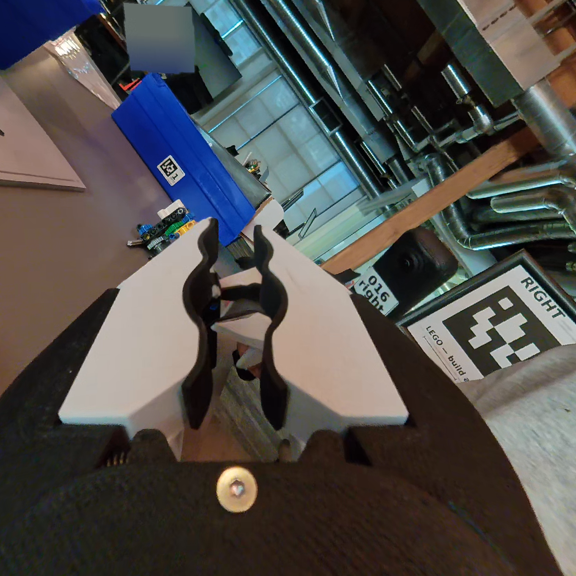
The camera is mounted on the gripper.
Q1. What's the camera depth reading for pixel x=489, y=121?
A. 150.4 centimetres
B. 45.0 centimetres
C. 275.0 centimetres
D. 82.2 centimetres
A1. C. 275.0 centimetres

Q2. Depth to pixel x=12, y=109, please.
A. 22.1 centimetres
B. 96.6 centimetres
C. 46.2 centimetres
D. 201.9 centimetres
A2. A. 22.1 centimetres

Q3. I'm checking: pixel x=241, y=214 further than 100 centimetres from the camera?
A. Yes
B. No
A3. B. No

Q4. What is the distance between the camera and pixel x=551, y=472?
A. 46.8 centimetres
B. 26.0 centimetres
A4. B. 26.0 centimetres

Q5. Is pixel x=525, y=45 more than 400 centimetres from where the picture was taken?
A. No
B. Yes
A5. A. No

